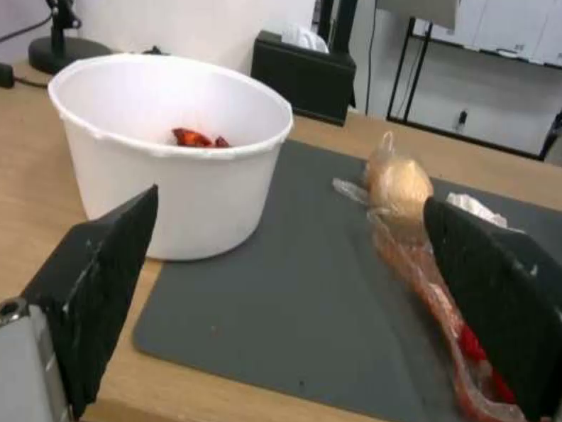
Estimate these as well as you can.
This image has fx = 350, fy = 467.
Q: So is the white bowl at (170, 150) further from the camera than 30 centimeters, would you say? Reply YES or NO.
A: NO.
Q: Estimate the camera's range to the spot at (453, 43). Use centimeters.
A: Approx. 267.4 centimeters.
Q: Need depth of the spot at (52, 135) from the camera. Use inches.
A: Approx. 16.9 inches.
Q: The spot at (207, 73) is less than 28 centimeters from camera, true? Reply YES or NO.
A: NO.
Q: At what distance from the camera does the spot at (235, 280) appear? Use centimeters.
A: Approx. 30.6 centimeters.
